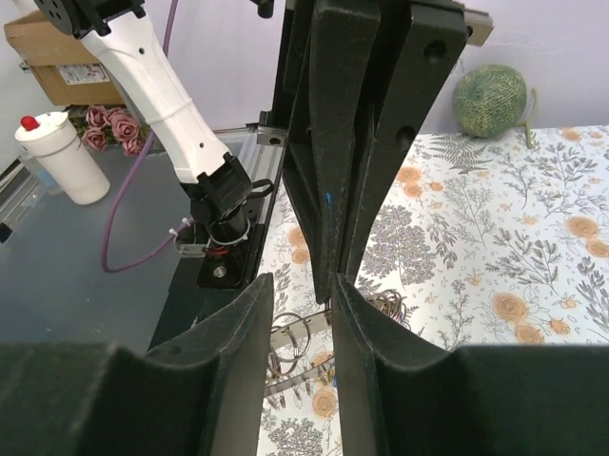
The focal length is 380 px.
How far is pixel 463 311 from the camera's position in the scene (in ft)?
1.524

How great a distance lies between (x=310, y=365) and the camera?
44.8cm

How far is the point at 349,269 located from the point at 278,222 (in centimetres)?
45.7

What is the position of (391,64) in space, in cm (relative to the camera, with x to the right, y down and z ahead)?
(3.2, -6.1, 13.6)

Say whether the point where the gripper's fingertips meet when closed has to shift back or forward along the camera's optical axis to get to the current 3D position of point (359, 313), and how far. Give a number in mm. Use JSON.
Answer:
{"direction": "back", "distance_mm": 51}

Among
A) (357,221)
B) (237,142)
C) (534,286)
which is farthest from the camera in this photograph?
(237,142)

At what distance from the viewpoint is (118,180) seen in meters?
0.770

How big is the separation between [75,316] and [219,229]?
0.825 ft

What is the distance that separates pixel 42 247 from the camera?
66.7 cm

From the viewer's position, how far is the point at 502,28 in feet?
2.024

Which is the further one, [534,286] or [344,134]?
[534,286]

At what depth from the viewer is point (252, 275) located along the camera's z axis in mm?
554

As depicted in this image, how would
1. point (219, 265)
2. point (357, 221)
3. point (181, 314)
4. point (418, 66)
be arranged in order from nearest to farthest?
point (418, 66) → point (357, 221) → point (181, 314) → point (219, 265)

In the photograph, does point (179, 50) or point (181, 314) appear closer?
point (181, 314)

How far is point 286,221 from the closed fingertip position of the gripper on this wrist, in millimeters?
467

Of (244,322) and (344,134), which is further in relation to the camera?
(344,134)

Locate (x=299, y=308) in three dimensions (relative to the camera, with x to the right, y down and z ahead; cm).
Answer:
(-0.8, 10.2, 50.2)

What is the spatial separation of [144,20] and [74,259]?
42.3cm

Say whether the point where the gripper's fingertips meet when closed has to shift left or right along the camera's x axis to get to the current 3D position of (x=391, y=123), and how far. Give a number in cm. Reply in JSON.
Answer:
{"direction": "right", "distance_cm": 3.5}

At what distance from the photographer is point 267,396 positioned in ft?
1.406

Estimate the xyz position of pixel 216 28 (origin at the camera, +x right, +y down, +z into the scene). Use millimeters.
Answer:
(-161, -370, 674)

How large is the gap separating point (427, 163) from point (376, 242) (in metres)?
0.203

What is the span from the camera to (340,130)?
14.7 centimetres

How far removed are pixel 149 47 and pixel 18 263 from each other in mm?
486

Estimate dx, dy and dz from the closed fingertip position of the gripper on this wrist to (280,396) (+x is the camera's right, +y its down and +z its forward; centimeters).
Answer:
(-2.7, 17.0, 27.9)

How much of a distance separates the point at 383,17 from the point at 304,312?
0.411m

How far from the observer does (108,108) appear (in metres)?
0.896
